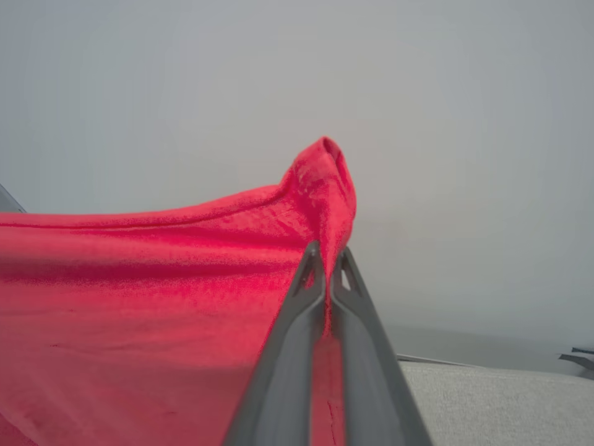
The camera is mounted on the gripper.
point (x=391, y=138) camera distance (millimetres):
317
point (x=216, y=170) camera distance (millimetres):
403
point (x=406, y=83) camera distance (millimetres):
285
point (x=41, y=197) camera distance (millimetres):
544
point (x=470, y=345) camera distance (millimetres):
487
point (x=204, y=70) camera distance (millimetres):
335
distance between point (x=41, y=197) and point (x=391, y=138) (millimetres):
593
